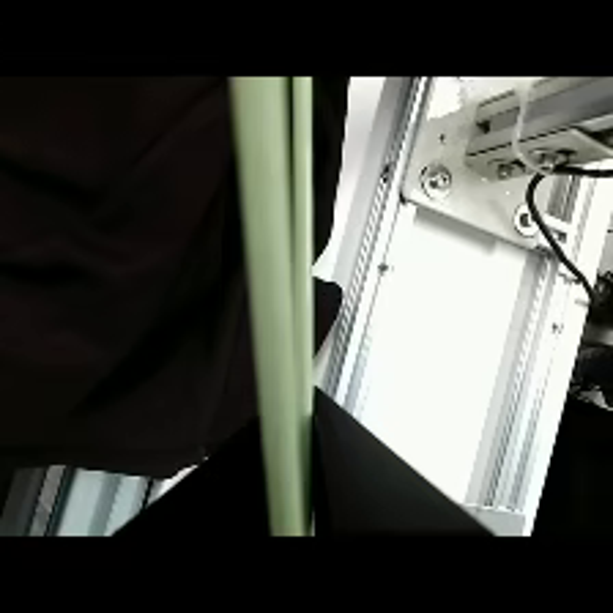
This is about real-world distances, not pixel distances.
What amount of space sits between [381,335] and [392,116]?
0.405 ft

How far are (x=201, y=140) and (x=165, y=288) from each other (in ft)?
0.212

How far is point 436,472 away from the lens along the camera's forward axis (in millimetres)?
392

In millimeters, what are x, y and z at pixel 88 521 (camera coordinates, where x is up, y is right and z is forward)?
(-98, -95, 316)

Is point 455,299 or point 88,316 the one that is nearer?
point 88,316

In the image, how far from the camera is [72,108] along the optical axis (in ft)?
0.863

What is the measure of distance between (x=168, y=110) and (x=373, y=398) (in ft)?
0.627

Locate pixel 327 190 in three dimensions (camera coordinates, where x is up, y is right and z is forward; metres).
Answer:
(0.064, 0.021, 0.334)

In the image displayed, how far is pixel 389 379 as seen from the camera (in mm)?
374

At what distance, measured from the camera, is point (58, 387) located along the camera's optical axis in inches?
10.50

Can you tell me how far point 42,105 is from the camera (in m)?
0.261

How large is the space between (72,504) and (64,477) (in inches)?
0.54

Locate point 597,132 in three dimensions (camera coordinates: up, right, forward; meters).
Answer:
(0.085, 0.144, 0.304)

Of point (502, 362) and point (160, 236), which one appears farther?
point (502, 362)

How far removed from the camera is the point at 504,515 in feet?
1.302

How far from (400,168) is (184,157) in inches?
5.71

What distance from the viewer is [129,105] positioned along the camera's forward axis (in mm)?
267

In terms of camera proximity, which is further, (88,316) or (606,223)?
(606,223)

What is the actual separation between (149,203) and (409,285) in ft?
0.550

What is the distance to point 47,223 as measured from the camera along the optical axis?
265 mm

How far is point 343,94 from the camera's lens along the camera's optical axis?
35.5cm
